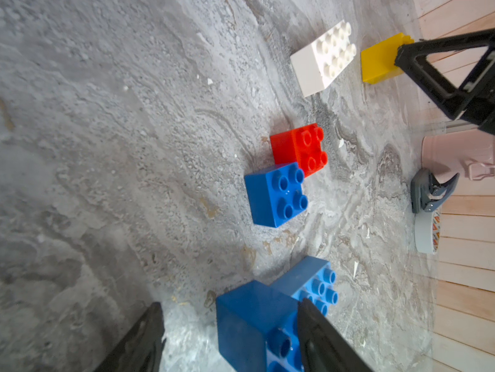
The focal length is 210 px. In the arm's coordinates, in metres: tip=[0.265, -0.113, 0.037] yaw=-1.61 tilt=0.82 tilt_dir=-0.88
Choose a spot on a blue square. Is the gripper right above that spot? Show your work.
Blue square: at (248, 325)
Where the gripper would land: (204, 290)
Error right in the image ~ 0.008 m
Error up in the image ~ -0.009 m
Image right, in the arm's axes = (cos(yaw), sin(yaw)) = (cos(-1.61), sin(-1.61)) = (-0.039, -0.999)
Image up, in the arm's axes = (-sin(yaw), cos(yaw)) = (0.999, -0.039)
Move = error right * image right + error up * image up = 0.008 * (-0.039, -0.999) + (-0.009) * (0.999, -0.039) = (-0.009, -0.008) m
Goal = tip + move = (0.265, -0.113) + (-0.009, -0.008) = (0.256, -0.121) m
Length of the move = sqrt((-0.009)**2 + (-0.008)**2) = 0.012 m
Lined up (within 0.02 m)? 0.012 < 0.02, so yes
